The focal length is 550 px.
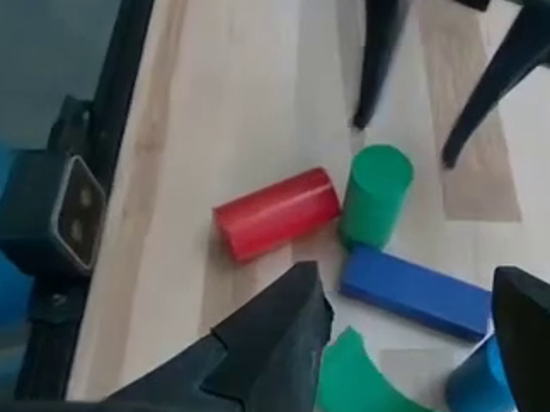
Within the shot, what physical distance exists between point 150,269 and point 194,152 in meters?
0.07

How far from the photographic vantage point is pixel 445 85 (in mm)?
357

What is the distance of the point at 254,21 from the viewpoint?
385mm

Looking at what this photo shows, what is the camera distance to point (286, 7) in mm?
392

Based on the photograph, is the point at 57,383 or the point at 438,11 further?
the point at 438,11

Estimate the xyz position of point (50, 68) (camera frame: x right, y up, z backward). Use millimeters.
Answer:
(-545, 340, -1457)

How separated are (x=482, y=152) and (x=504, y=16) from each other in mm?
135

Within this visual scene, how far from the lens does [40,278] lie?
0.28 m

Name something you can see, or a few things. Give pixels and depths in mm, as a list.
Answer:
- red cylinder (275, 211): 277 mm
- green cylinder (377, 194): 246 mm
- blue cylinder (487, 382): 211 mm
- blue bar (416, 291): 268 mm
- green arch (377, 411): 246 mm

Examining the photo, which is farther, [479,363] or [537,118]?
[537,118]

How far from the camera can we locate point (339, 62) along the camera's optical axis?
367 mm

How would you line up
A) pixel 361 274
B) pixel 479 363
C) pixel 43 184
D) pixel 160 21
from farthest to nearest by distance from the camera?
pixel 160 21
pixel 361 274
pixel 43 184
pixel 479 363

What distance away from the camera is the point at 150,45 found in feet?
1.22

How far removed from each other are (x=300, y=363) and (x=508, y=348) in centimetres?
3.7

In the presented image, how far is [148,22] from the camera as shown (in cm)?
38.1

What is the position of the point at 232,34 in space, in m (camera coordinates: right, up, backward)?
(-0.027, 0.115, -0.378)

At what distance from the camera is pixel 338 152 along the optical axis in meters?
0.33

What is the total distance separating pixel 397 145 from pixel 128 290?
0.561 feet
